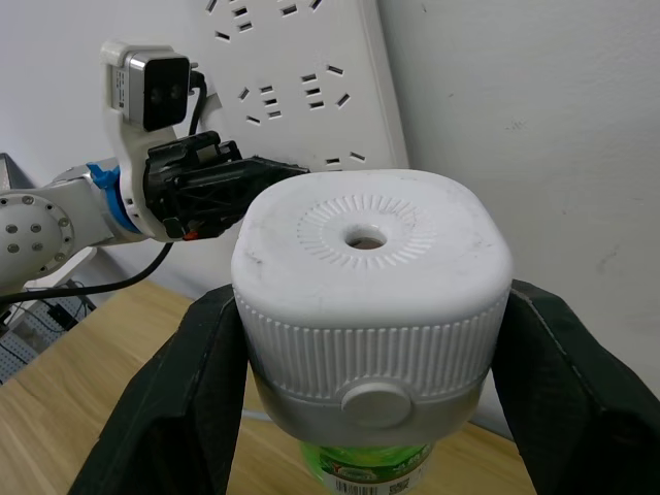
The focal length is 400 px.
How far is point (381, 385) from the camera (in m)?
0.072
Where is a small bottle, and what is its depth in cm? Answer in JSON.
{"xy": [347, 469], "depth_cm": 9.2}
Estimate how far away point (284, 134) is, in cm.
19.9
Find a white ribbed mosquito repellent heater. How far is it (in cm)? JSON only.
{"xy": [372, 275], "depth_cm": 7.2}
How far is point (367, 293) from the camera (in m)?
0.068
